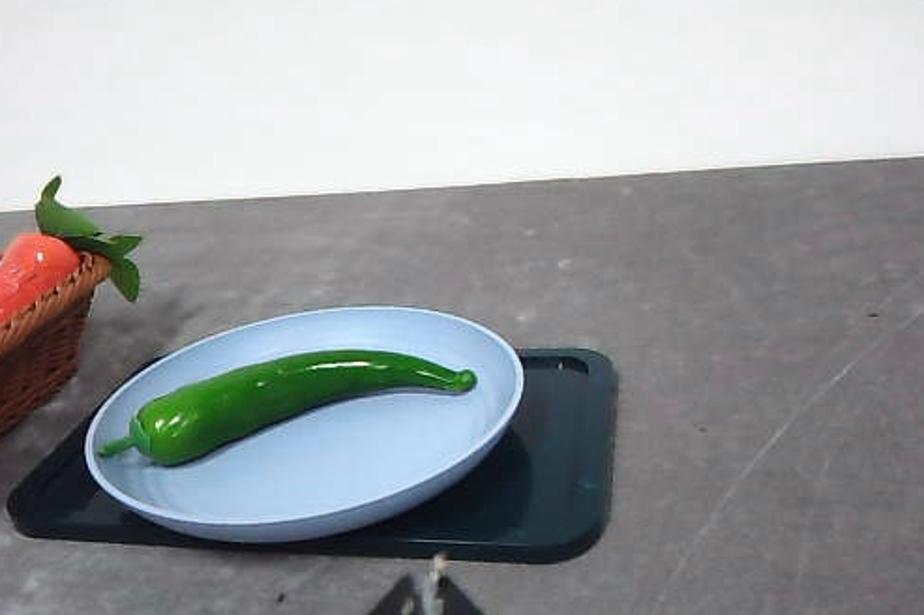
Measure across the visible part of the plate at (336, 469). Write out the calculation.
True size ≈ 18.7 cm
Opposite edges: (91, 469), (521, 383)
Size in the image = √((521 - 91)² + (469 - 383)²) = 439 px
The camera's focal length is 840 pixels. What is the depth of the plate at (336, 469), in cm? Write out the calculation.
Depth = focal length · true size / size in the image = 840 · 18.7 / 439 = 35.8 cm
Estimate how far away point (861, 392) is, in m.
0.385
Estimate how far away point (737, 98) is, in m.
0.652
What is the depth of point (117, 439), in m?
0.383
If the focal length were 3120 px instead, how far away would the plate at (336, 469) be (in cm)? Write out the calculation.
Depth = focal length · true size / size in the image = 3120 · 18.7 / 439 = 132.9 cm
